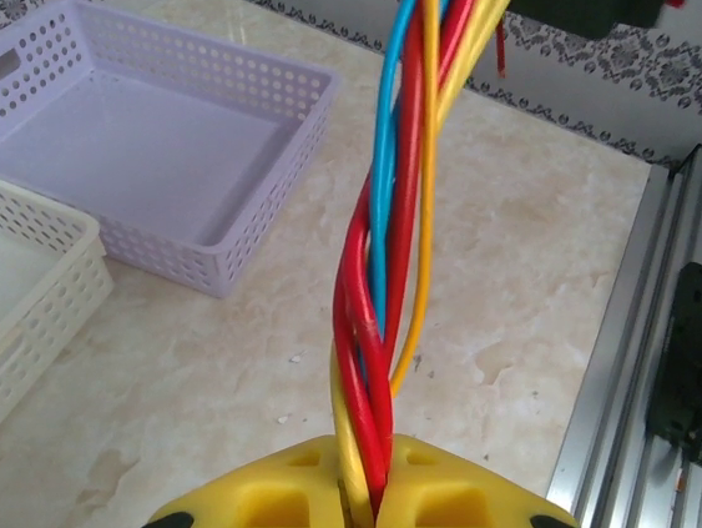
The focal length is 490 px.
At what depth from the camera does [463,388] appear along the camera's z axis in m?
0.396

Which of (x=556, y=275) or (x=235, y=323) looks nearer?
(x=235, y=323)

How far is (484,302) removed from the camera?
1.470 ft

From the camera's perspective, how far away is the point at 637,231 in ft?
1.700

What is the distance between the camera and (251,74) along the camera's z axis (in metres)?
0.535

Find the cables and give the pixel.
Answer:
[384, 292]

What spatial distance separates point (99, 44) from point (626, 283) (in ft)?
2.087

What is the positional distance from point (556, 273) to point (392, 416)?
1.470 feet

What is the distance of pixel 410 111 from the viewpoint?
6.9 centimetres

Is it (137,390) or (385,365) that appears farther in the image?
(137,390)

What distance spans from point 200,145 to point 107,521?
0.372 m

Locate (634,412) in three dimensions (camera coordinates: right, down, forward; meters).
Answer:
(0.234, 0.123, 0.395)

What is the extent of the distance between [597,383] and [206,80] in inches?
20.03

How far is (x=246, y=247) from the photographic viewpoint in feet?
1.392

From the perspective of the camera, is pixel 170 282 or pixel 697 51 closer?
pixel 170 282

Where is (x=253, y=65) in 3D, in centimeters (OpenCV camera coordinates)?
(-10.3, -20.9, 52.6)

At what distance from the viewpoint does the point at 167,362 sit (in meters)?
0.391

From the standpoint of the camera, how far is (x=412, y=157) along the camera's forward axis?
0.070 m
